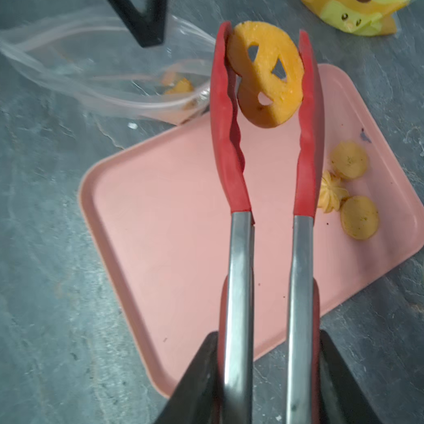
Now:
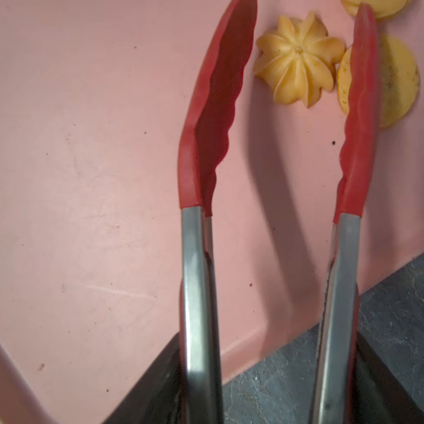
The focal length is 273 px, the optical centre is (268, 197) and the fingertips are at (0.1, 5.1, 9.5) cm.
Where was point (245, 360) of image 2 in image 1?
[275, 342]
